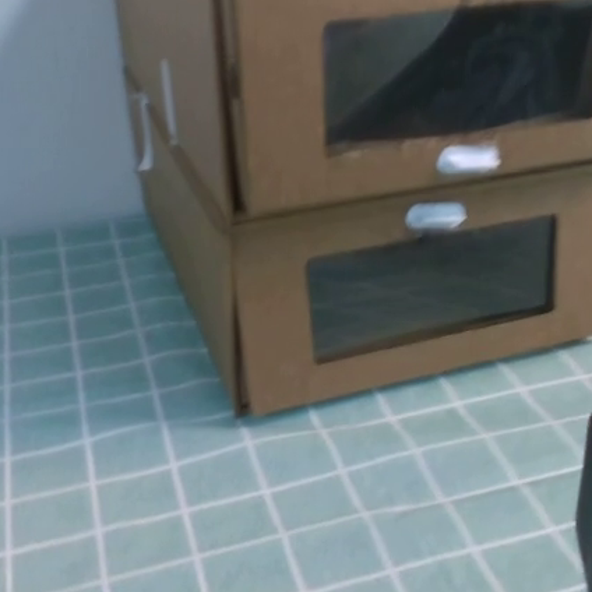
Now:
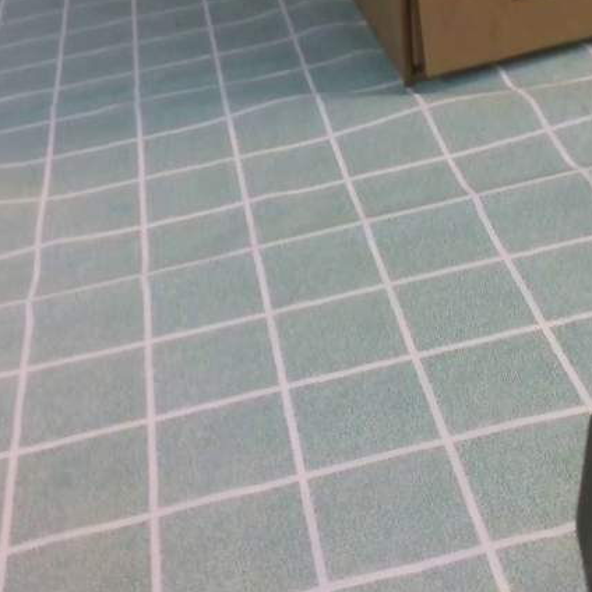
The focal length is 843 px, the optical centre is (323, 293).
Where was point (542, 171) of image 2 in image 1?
[335, 511]
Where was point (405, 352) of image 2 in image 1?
out of view
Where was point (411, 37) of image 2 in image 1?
[241, 384]
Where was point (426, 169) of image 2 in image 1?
[248, 504]
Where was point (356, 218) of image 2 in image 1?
[190, 552]
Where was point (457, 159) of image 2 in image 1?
[273, 495]
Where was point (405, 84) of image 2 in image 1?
[236, 416]
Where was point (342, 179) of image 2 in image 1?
[180, 510]
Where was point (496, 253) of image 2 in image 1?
[297, 590]
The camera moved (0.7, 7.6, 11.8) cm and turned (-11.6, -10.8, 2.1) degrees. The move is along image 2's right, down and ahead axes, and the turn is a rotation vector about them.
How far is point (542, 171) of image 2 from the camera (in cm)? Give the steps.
Same point in image 1: (335, 511)
Lens distortion: small
Corrected for the turn = (335, 511) rotated by (11.6, 10.8, -2.1) degrees = (499, 334)
Parallax in y = 334 - 171 = 163 px
Pixels from centre = 334 - 293 = 41 px
Depth = (focal length × move down - pixels from centre × move ahead) / parallax = (843 × 7.6 - 41 × 11.8) / 163 = (6406.8 - 483.8) / 163 = 5923 / 163 = 36.3 cm
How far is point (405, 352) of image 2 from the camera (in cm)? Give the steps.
Same point in image 1: out of view, so can't triangulate
Depth ≈ 30.1 cm
